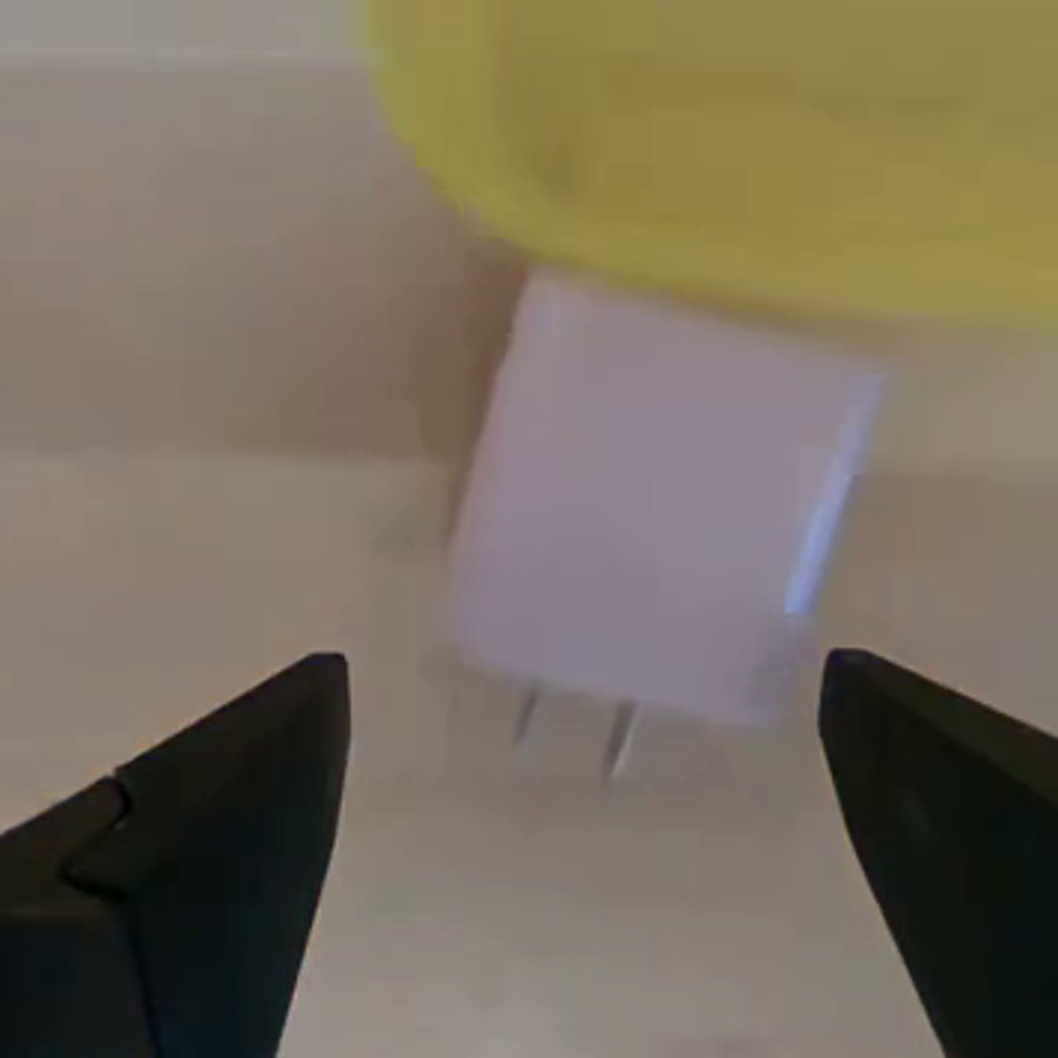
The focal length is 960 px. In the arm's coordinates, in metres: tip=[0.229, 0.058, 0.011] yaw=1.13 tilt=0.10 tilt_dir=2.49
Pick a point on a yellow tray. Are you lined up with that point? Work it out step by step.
Yellow tray: pixel (899, 135)
Where the gripper would land: (593, 654)
Gap right in the picture ≈ 0.037 m
Gap up in the picture ≈ 0.064 m
Picture right, in the arm's axes = (cos(yaw), sin(yaw)) = (cos(1.13), sin(1.13)) = (0.427, 0.904)
Picture up, in the arm's axes = (-sin(yaw), cos(yaw)) = (-0.904, 0.427)
Move = gap right · picture right + gap up · picture up = 0.037 · (0.427, 0.904) + 0.064 · (-0.904, 0.427) = (-0.042, 0.061) m
Goal = tip + move = (0.229, 0.058) + (-0.042, 0.061) = (0.187, 0.119) m
Distance to move = √((-0.042)² + 0.061²) = 0.074 m
Lined up (within 0.02 m)? 0.074 ≥ 0.02, so no
